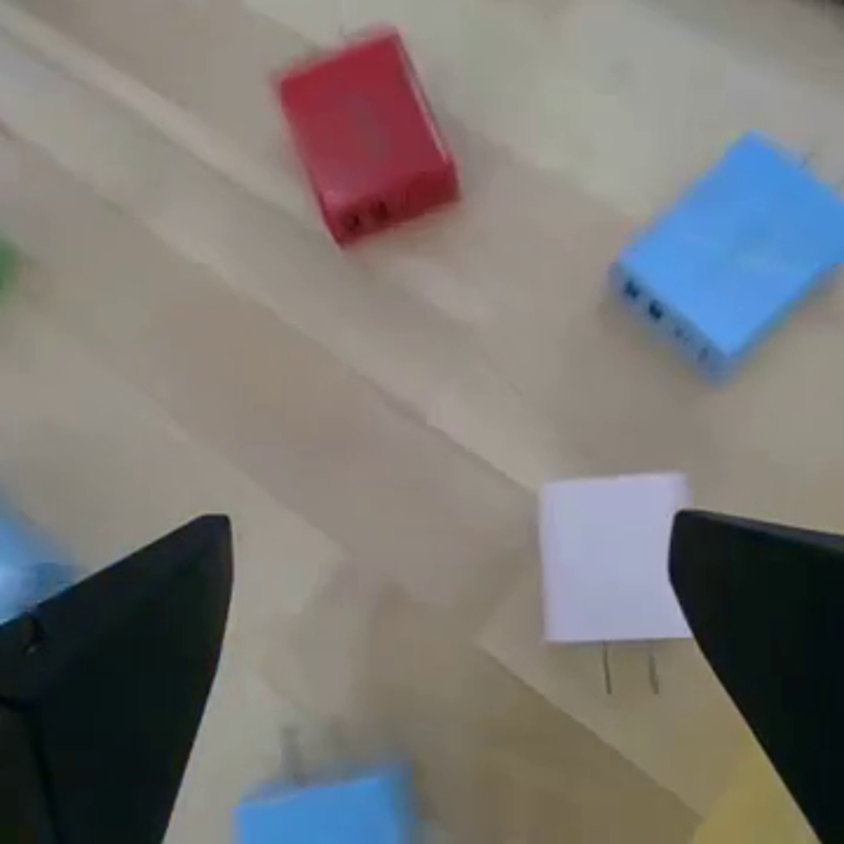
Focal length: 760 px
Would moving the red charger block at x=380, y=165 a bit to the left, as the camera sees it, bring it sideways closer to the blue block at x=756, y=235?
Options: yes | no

no

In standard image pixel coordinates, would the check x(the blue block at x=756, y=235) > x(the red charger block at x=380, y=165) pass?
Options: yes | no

yes

